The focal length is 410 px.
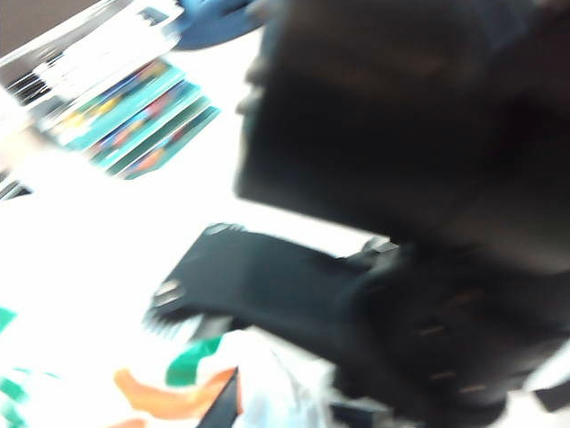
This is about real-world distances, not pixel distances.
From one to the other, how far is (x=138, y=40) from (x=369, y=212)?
0.381m

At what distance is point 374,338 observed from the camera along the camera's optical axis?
13.3 centimetres

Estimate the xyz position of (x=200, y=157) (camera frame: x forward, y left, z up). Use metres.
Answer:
(0.385, 0.079, 0.053)

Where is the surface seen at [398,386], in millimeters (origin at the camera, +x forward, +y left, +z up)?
(131, -37, -55)

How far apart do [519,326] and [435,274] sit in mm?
24

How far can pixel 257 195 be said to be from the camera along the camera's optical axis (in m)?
0.080

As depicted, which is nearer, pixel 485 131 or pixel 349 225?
pixel 485 131

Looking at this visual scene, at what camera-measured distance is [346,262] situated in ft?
0.538

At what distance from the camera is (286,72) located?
63 millimetres

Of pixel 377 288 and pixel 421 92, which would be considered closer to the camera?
pixel 421 92

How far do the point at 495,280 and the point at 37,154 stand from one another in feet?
1.491

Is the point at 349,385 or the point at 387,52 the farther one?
the point at 349,385

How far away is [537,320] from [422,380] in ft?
0.137

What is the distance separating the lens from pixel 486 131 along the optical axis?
63 millimetres

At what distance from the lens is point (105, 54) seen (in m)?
0.382

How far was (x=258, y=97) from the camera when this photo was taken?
6.6 cm

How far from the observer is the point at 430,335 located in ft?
0.391
